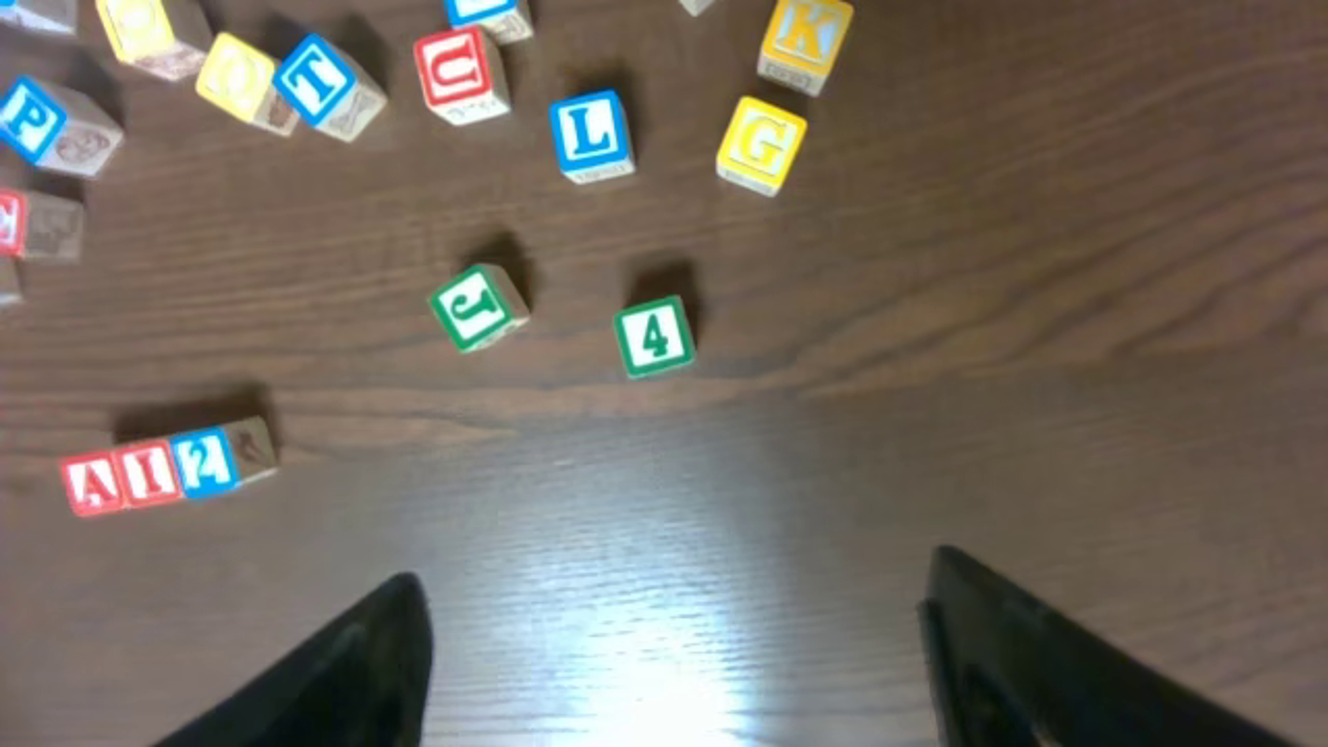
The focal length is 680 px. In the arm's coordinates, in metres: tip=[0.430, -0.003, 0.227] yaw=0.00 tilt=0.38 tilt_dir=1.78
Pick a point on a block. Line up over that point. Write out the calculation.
Block: pixel (762, 142)
Where the gripper would land: (700, 414)
Offset right in the image ≈ 0.026 m
Offset up in the image ≈ 0.120 m
Image right, in the arm's axes = (cos(yaw), sin(yaw)) = (cos(0.00), sin(0.00)) = (1.000, 0.000)
Image up, in the arm's axes = (-sin(yaw), cos(yaw)) = (0.000, 1.000)
Move = offset right × image right + offset up × image up = 0.026 × (1.000, 0.000) + 0.120 × (0.000, 1.000) = (0.026, 0.120) m
Goal = tip + move = (0.430, -0.003) + (0.026, 0.120) = (0.456, 0.117) m
Length of the move = √(0.026² + 0.120²) = 0.123 m
Already lined up (within 0.02 m)? 0.123 ≥ 0.02, so no
